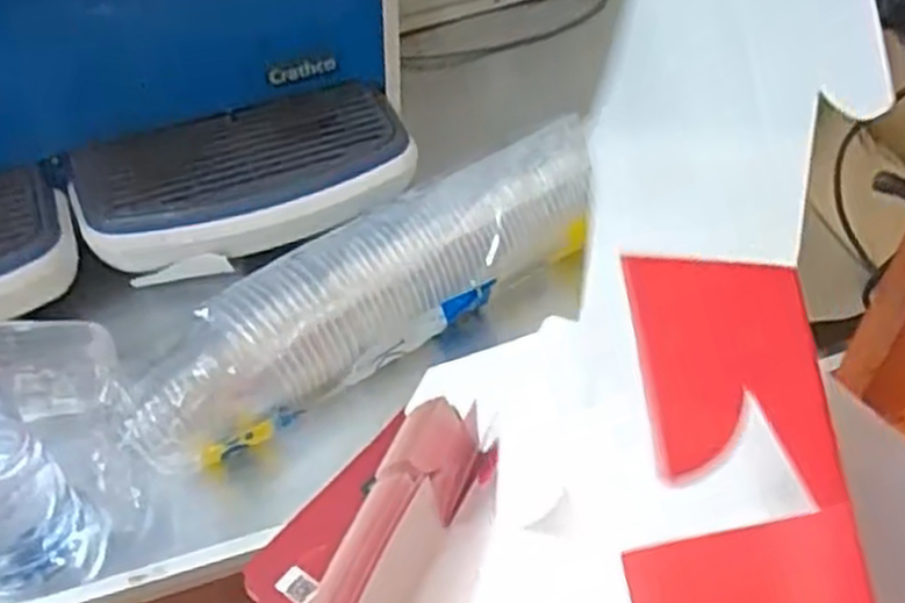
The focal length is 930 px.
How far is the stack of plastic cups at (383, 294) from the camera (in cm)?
68.2
